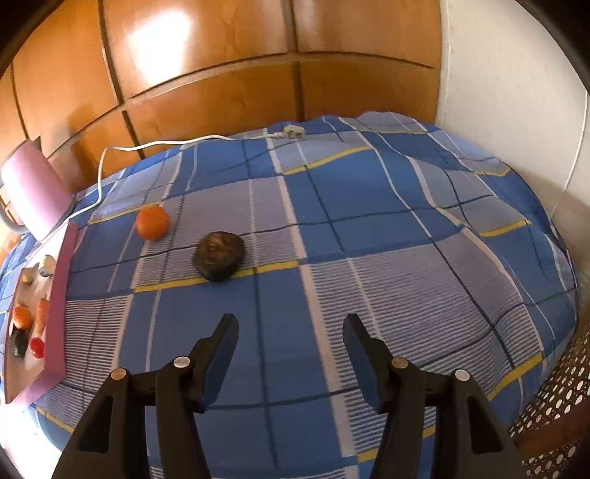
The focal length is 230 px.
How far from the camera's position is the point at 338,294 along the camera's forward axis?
164 mm

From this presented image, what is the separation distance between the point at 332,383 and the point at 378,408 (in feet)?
0.205

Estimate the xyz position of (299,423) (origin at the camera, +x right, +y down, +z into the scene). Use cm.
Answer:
(0.5, 9.5, 10.4)

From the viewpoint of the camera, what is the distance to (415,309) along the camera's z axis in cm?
14.7

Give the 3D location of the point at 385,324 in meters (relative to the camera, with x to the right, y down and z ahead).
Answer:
(0.067, 0.047, 0.143)

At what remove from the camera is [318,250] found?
195 mm

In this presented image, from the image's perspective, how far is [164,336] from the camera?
0.151 meters

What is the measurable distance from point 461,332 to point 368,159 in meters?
0.222

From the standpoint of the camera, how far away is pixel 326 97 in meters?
0.401

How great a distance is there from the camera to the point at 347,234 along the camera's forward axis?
206 mm

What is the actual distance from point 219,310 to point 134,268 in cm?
12.5

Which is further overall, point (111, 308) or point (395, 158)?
point (395, 158)

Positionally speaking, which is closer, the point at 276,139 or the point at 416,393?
the point at 416,393

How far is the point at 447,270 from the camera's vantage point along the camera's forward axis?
165 millimetres

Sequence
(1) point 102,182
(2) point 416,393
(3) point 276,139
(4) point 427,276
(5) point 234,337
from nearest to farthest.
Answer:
(2) point 416,393, (5) point 234,337, (4) point 427,276, (3) point 276,139, (1) point 102,182

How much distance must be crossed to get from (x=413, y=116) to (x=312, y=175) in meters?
0.424

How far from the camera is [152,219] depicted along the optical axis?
212 mm

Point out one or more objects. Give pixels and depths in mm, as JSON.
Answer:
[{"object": "plug", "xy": [291, 132], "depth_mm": 340}, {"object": "dark wrinkled fruit", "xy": [219, 255], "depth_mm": 173}]
